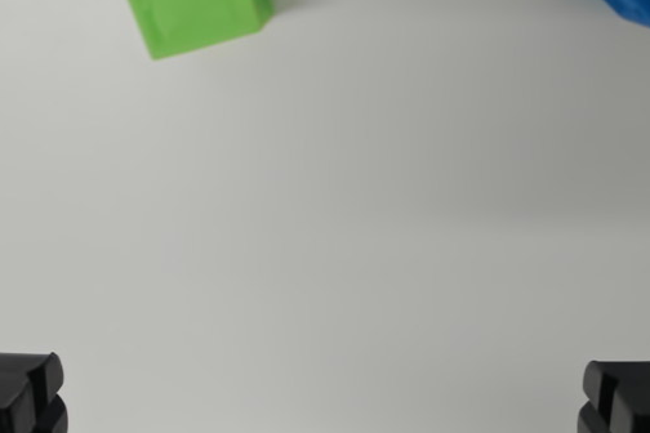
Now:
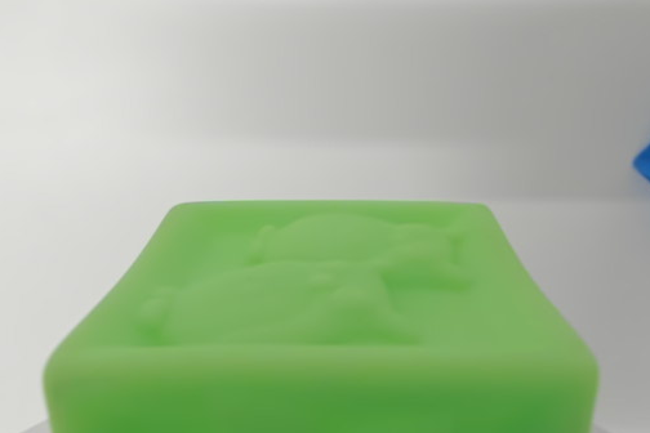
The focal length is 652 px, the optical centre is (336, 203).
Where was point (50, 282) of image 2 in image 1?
[136, 56]
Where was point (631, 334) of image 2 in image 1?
[553, 88]
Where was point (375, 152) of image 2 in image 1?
out of view
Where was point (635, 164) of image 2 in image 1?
out of view
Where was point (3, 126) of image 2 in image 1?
out of view
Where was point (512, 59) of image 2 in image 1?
out of view
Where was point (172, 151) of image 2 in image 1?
out of view
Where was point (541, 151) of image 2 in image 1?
out of view
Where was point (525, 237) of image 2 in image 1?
[475, 13]
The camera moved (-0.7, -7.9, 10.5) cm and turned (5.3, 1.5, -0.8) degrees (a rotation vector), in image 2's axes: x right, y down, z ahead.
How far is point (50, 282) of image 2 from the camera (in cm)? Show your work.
In image 1: (136, 56)
Lens distortion: small
Without the rotation = (136, 56) rotated by (-5.3, -1.5, 0.8) degrees = (122, 114)
Parallax in y = 114 - 282 = -168 px
Pixels from centre = 114 - 203 = -89 px
Depth = (focal length · move down - pixels from centre · move ahead) / parallax = (652 · (-7.9) - (-89) · 10.5) / (-168) = (-5150.8 - (-934.5)) / (-168) = -4216.3 / (-168) = 25.1 cm
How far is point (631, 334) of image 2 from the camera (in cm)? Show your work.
In image 1: (553, 88)
Lens distortion: small
Without the rotation = (553, 88) rotated by (-5.3, -1.5, 0.8) degrees = (533, 153)
Parallax in y = 153 - 334 = -181 px
Pixels from centre = 153 - 203 = -50 px
Depth = (focal length · move down - pixels from centre · move ahead) / parallax = (652 · (-7.9) - (-50) · 10.5) / (-181) = (-5150.8 - (-525)) / (-181) = -4625.8 / (-181) = 25.6 cm
